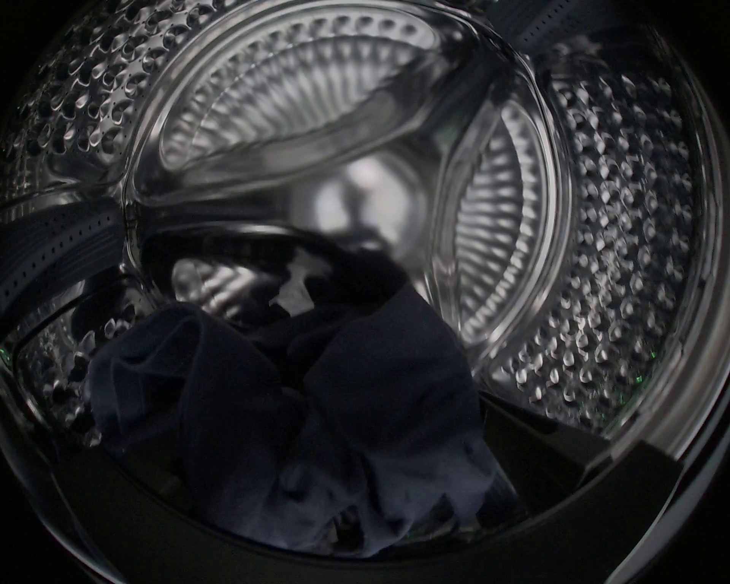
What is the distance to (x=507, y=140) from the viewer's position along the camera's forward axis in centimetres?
14.0

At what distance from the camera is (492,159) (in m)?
0.140

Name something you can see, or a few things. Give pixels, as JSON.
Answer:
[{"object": "drum", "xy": [609, 227]}]

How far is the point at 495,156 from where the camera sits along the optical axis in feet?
0.463
